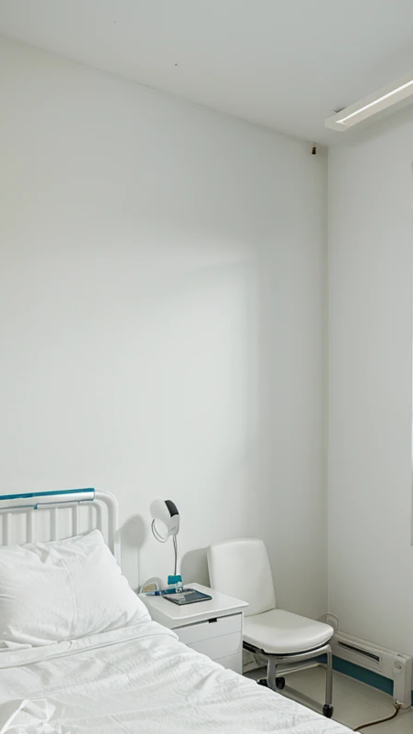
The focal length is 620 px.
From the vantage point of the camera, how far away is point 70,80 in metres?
2.86

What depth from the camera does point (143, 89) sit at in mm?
3088

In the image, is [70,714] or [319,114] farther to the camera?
[319,114]

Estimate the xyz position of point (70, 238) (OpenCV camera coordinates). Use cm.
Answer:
(-61, -58, 281)

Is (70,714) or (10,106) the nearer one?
(70,714)

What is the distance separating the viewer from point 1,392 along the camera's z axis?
8.41 feet

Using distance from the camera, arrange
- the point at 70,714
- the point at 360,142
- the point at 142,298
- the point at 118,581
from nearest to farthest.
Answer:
the point at 70,714
the point at 118,581
the point at 142,298
the point at 360,142

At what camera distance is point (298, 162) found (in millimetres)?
3712

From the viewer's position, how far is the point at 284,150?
3656mm

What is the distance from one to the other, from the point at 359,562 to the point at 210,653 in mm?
1196

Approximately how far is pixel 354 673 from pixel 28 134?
126 inches

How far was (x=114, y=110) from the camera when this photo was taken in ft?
9.79

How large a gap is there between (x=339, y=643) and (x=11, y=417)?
7.37 feet

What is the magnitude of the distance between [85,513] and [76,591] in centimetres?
50

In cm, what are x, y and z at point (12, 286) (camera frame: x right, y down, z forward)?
(-82, -34, 263)

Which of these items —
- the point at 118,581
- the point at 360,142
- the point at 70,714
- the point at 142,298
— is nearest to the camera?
the point at 70,714

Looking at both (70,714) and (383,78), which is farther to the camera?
(383,78)

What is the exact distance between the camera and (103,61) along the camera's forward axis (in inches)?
113

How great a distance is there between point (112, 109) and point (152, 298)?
2.97ft

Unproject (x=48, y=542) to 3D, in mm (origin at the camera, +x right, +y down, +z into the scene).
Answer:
(-654, 725, 2535)

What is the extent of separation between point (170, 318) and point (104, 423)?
2.09 feet

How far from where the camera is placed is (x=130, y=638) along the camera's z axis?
224cm

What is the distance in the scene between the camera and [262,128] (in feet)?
11.7
